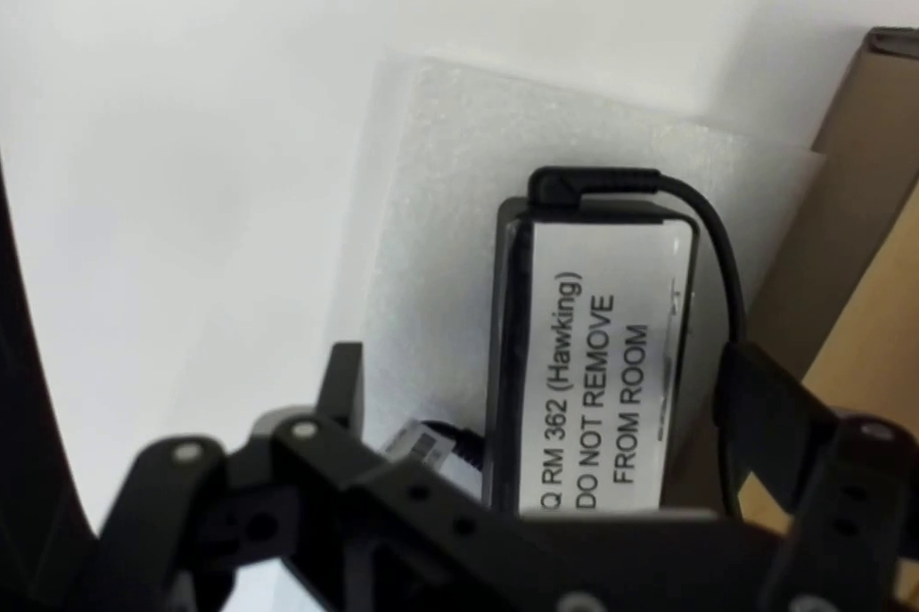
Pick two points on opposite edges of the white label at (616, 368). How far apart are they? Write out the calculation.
True size ≈ 4.2 cm
Endpoints: (527, 363), (675, 372)
Size in pixels = √((675 - 527)² + (372 - 363)²) = 148 px
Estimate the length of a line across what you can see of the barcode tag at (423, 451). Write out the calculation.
True size ≈ 1.8 cm
Endpoints: (395, 435), (442, 462)
Size in pixels = √((442 - 395)² + (462 - 435)²) = 54 px
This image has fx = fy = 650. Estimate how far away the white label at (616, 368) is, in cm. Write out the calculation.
Distance = focal length · true size / size in pixels = 650 · 4.2 / 148 = 18.4 cm
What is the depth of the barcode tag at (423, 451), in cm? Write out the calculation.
Distance = focal length · true size / size in pixels = 650 · 1.8 / 54 = 21.7 cm
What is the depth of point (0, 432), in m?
1.131
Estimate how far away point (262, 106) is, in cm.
19.0
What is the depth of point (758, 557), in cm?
8.8
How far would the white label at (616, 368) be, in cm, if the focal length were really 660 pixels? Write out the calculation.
Distance = focal length · true size / size in pixels = 660 · 4.2 / 148 = 18.7 cm
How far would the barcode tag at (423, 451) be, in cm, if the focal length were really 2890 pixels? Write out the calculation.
Distance = focal length · true size / size in pixels = 2890 · 1.8 / 54 = 96.3 cm
